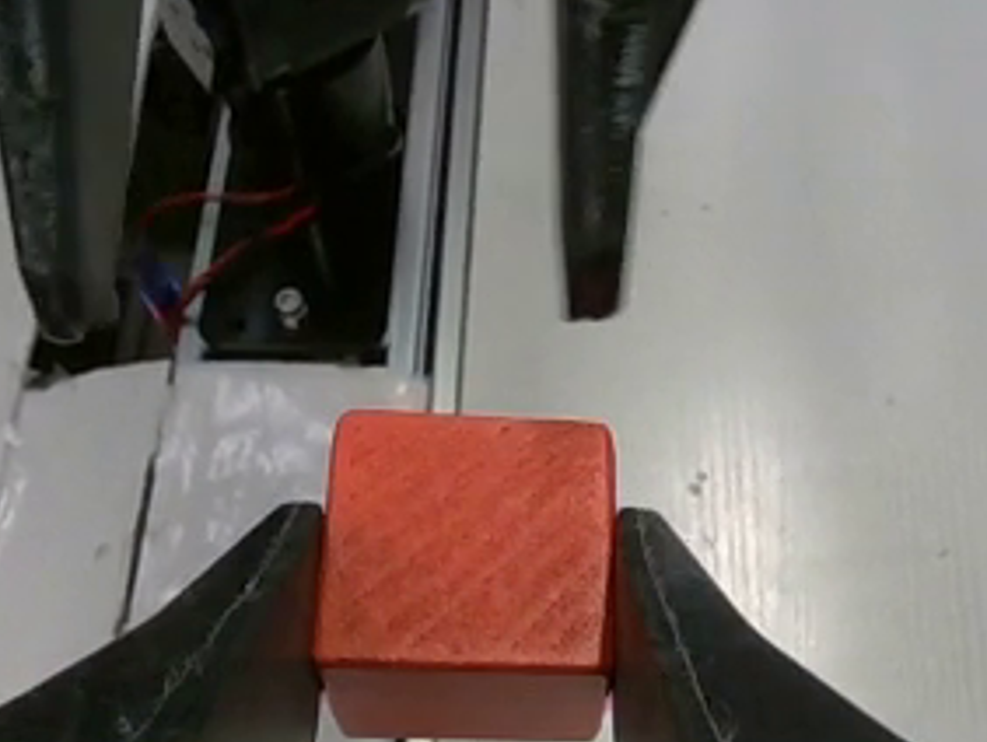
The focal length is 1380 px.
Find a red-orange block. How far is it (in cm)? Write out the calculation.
Position in the image: (470, 523)
Edges: (461, 735), (469, 417)
Size in the image = sqrt((469 - 461)^2 + (735 - 417)^2) = 318 px
True size: about 3.4 cm
Distance from the camera = focal length * true size / size in the image = 1380 * 3.4 / 318 = 14.8 cm
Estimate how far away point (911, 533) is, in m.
0.456
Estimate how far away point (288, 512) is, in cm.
14.1
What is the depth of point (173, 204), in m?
0.532
